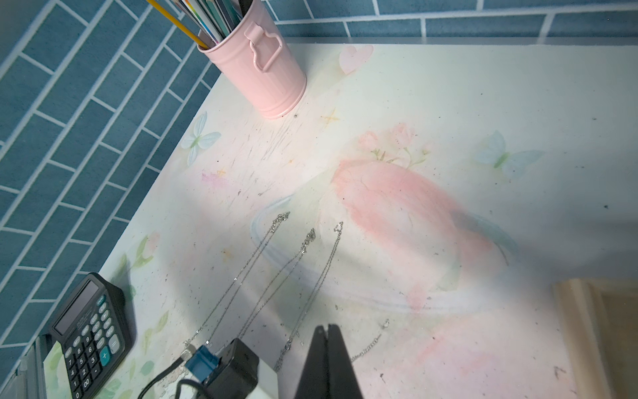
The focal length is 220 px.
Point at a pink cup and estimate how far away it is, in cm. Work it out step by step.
Pixel: (253, 57)
Edges: (235, 86), (285, 43)
Span in pixels = √((285 - 235)² + (86 - 43)²) = 66 px
Physical span ≈ 8.3 cm
Distance from the camera = focal length × physical span / span in pixels = 220 × 8.3 / 66 = 27.7 cm
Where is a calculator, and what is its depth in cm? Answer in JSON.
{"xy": [89, 327], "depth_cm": 34.6}
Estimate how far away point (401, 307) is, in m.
0.196
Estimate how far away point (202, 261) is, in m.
0.321
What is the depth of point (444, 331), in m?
0.178
